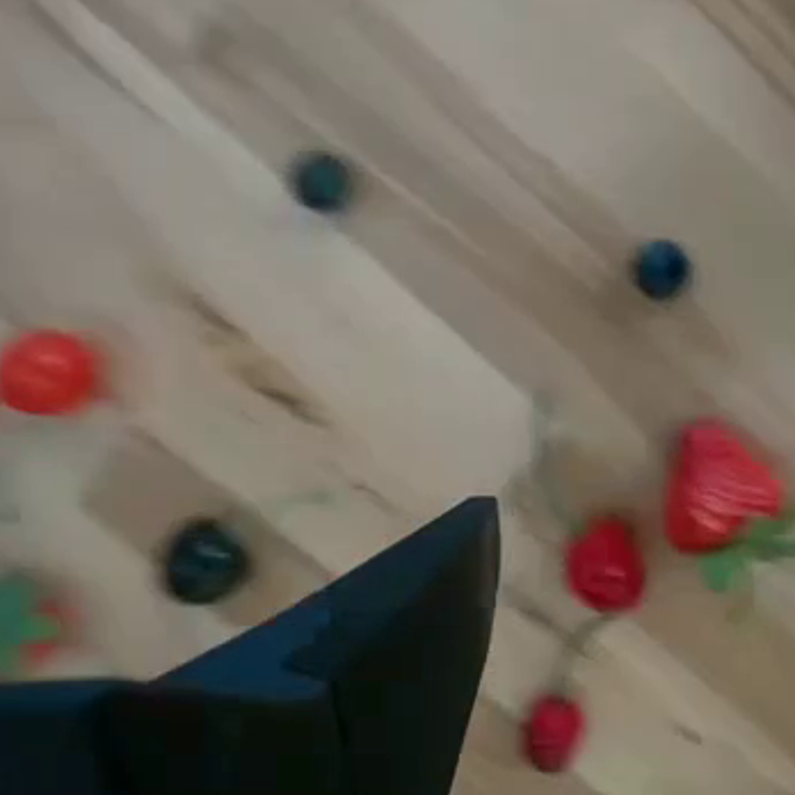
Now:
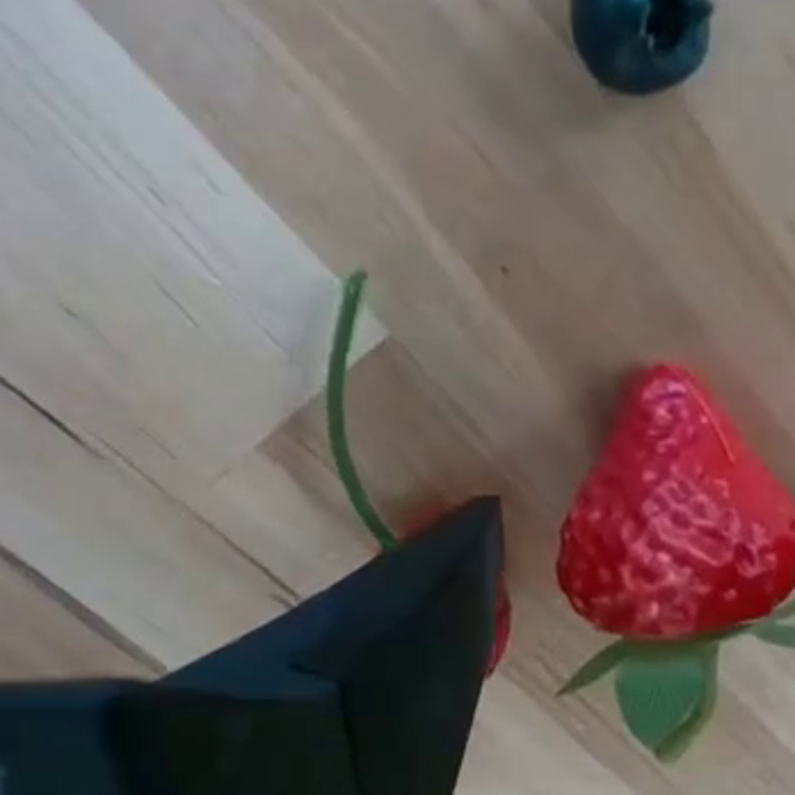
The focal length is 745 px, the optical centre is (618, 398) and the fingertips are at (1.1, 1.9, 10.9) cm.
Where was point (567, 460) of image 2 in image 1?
[661, 479]
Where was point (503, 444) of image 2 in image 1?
[628, 478]
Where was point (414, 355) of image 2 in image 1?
[576, 439]
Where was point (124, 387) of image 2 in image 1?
[425, 479]
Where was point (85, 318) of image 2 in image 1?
[409, 447]
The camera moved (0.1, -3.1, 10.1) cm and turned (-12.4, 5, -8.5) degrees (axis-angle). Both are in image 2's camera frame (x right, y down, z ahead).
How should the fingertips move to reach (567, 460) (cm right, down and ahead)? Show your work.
In image 1: (661, 479)
Lens distortion: small
Corrected for the turn = (661, 479) rotated by (12.4, -5, 8.5) degrees = (595, 318)
Shift in y = 318 - 460 = -142 px
Pixels from centre = 318 - 398 = -80 px
Depth = (focal length × move down - pixels from centre × move ahead) / shift = (745 × (-3.1) - (-80) × 10.1) / (-142) = (-2309.5 - (-808)) / (-142) = -1501.5 / (-142) = 10.6 cm
Right of the camera = (x - centre x) × depth / focal length = (567 - 618) × 10.6 / 745 = -0.7 cm
Down from the camera = (y - centre y) × depth / focal length = (460 - 398) × 10.6 / 745 = 0.9 cm
Offset = (right, down, depth) - fingertips = (-0.7, 0.9, 10.6) - (1.1, 1.9, 10.9) = (-1.8, -1.0, -0.3) cm
If I closed now, would that point be between the fingertips? maybe
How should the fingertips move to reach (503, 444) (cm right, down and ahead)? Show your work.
In image 1: (628, 478)
Lens distortion: small
Corrected for the turn = (628, 478) rotated by (12.4, -5, 8.5) degrees = (563, 312)
Shift in y = 312 - 444 = -132 px
Pixels from centre = 312 - 398 = -86 px
Depth = (focal length × move down - pixels from centre × move ahead) / shift = (745 × (-3.1) - (-86) × 10.1) / (-132) = (-2309.5 - (-868.6)) / (-132) = -1440.9 / (-132) = 10.9 cm
Right of the camera = (x - centre x) × depth / focal length = (503 - 618) × 10.9 / 745 = -1.7 cm
Down from the camera = (y - centre y) × depth / focal length = (444 - 398) × 10.9 / 745 = 0.7 cm
Offset = (right, down, depth) - fingertips = (-1.7, 0.7, 10.9) - (1.1, 1.9, 10.9) = (-2.8, -1.2, 0.0) cm
If I closed now, would that point be between the fingertips? maybe
